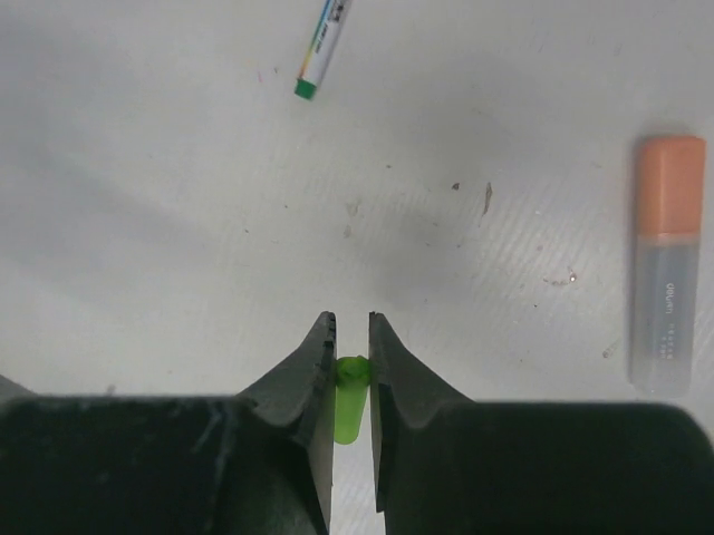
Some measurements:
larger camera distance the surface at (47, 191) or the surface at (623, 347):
the surface at (47, 191)
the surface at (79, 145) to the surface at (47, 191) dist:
0.038m
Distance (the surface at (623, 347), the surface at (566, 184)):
0.085m
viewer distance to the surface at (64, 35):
0.244m
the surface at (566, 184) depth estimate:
0.205m
